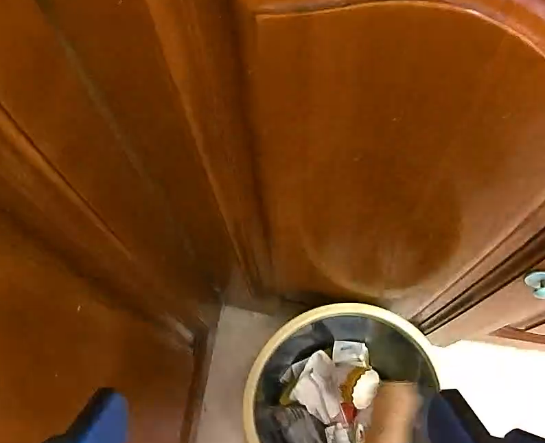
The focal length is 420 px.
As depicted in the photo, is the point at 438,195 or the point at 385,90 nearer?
the point at 385,90

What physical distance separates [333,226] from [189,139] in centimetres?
14.1

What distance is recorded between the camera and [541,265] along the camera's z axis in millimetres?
284

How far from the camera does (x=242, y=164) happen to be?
0.286 metres

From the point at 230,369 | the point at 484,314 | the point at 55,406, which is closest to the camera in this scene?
the point at 55,406

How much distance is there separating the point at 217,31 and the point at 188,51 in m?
0.022

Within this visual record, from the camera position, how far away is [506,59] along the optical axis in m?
0.149

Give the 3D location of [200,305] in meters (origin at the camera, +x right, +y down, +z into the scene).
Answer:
(-0.096, 0.109, 0.545)

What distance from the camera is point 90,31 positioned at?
0.174m

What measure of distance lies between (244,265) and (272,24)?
34.4 centimetres

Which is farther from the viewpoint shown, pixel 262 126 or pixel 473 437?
pixel 262 126

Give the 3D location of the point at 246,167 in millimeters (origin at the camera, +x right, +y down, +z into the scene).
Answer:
(-18, -37, 290)

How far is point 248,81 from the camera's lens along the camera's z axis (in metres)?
0.208

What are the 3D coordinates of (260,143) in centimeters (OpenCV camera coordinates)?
(-0.7, -4.8, 26.1)

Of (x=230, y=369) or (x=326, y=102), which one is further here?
(x=230, y=369)

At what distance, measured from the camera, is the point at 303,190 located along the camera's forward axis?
0.990 feet

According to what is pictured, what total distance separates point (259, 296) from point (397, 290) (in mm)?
219

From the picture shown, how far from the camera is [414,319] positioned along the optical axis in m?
0.531

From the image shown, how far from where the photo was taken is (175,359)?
1.568 feet

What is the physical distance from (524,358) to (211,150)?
665 mm

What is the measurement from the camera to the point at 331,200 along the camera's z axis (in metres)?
0.306

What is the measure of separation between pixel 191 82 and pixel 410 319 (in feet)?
1.429

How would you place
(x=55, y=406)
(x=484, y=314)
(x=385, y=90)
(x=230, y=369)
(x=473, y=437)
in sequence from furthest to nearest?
(x=230, y=369), (x=484, y=314), (x=55, y=406), (x=385, y=90), (x=473, y=437)
